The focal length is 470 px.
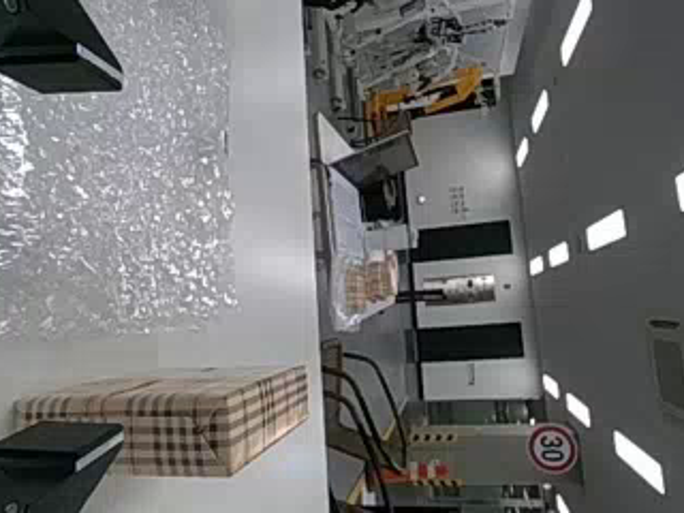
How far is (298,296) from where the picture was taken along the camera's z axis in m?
0.617

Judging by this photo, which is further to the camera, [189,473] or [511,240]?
[511,240]

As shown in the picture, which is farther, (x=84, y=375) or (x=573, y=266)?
(x=573, y=266)

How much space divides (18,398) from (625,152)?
5.197 m

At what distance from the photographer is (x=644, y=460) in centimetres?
454.4

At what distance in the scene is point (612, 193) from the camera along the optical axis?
4.854 m

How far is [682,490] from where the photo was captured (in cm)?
383.7

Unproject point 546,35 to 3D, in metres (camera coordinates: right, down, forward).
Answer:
(3.003, -3.261, 6.752)

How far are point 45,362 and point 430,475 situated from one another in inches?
192.83

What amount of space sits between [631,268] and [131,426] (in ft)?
17.232

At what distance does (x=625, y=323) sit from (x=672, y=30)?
2.814 m

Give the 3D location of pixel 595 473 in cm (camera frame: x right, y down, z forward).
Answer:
(347.9, 298.7, 632.0)

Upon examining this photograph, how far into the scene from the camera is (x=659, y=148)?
12.177 ft

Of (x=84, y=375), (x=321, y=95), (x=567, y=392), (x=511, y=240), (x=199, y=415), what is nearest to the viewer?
(x=199, y=415)

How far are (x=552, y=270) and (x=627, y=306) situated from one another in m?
3.323

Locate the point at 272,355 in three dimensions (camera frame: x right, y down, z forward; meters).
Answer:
(-0.077, 0.111, 0.517)

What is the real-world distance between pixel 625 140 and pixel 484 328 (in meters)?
6.662

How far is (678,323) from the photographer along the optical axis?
3584 mm

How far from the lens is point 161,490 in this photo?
30.8cm

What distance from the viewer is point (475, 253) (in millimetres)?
10416

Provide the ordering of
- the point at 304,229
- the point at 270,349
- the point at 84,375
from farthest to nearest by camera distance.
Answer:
the point at 304,229, the point at 270,349, the point at 84,375

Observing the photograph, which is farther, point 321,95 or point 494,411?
point 494,411

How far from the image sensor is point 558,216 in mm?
7211
